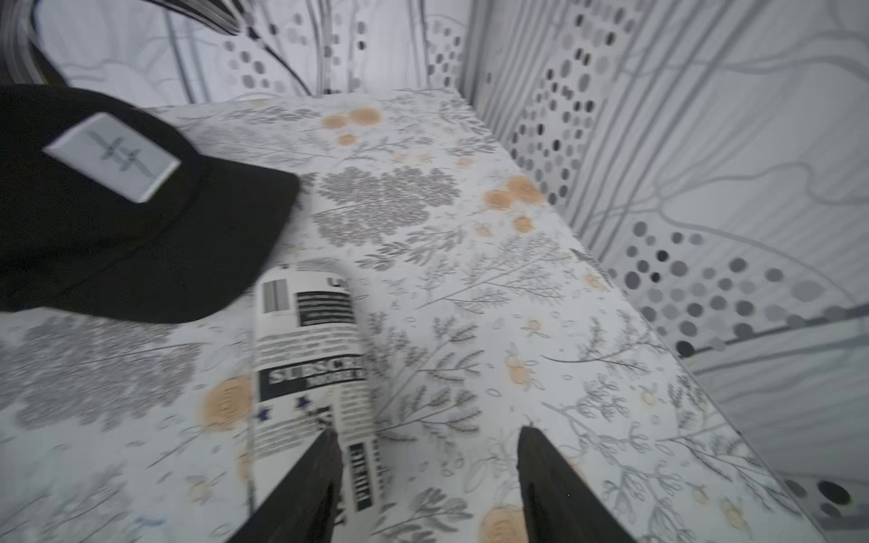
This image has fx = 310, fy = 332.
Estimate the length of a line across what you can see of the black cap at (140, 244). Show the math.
Physical size ~ 15.3 cm
Opposite edges: (135, 321), (151, 115)
Size in the image = sqrt((151 - 135)**2 + (321 - 115)**2) = 207 px
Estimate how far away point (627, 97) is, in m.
0.283
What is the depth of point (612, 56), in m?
0.288
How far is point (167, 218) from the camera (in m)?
0.218
